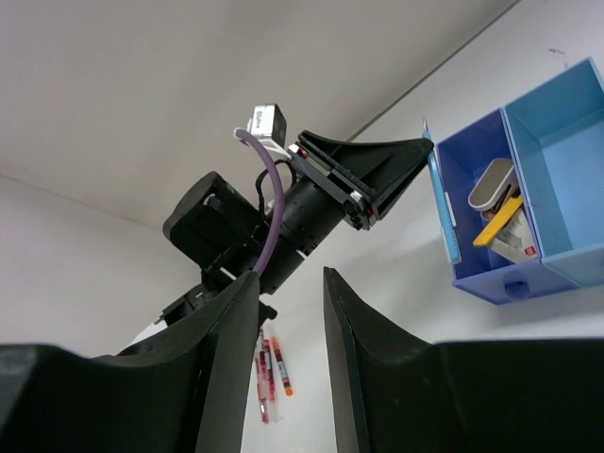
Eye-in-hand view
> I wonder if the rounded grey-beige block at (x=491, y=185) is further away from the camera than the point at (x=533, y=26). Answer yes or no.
no
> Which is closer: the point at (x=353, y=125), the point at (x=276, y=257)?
the point at (x=276, y=257)
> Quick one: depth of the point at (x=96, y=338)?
roughly 78.7cm
